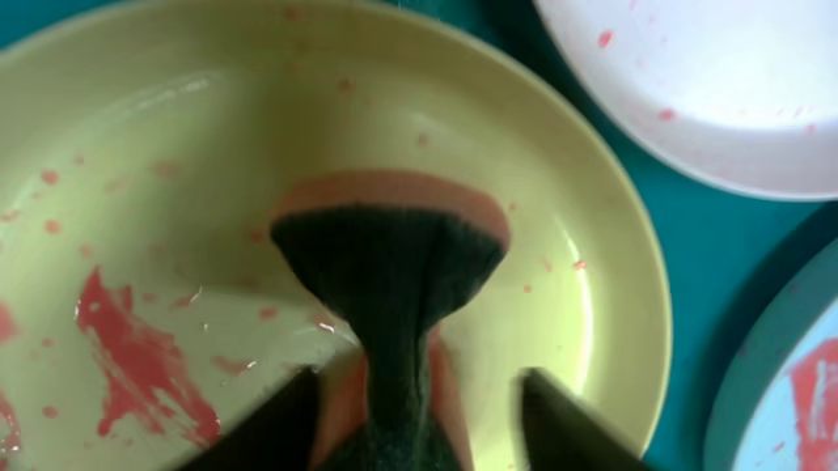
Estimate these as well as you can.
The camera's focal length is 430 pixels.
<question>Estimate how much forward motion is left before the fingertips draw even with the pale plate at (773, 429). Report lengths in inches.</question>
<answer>1.3 in</answer>
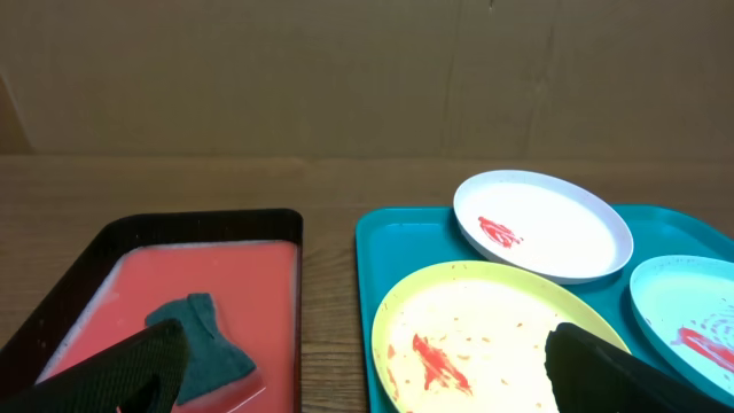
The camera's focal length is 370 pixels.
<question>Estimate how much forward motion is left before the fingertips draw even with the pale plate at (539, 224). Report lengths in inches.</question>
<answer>12.2 in</answer>
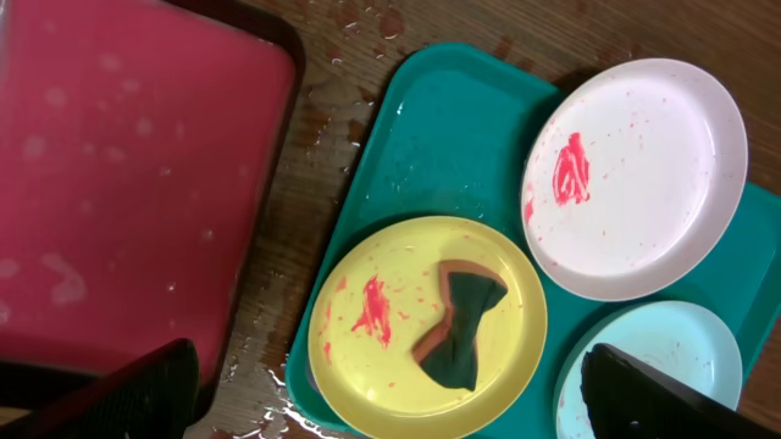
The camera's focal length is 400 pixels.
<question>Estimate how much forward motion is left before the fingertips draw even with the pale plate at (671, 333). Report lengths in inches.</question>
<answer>8.2 in</answer>
